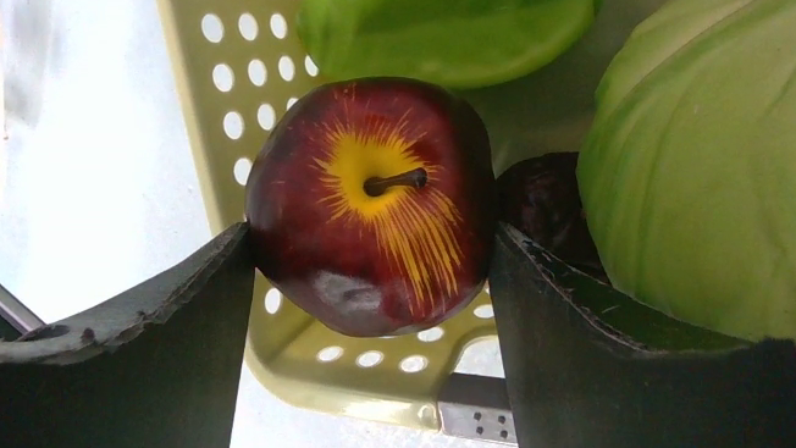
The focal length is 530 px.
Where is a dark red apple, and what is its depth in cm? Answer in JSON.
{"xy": [369, 189], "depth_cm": 12.9}
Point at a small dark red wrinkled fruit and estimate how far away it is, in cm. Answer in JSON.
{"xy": [537, 187], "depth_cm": 16.1}
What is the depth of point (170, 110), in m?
0.268
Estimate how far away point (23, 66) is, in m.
0.310
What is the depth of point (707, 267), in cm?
9.5
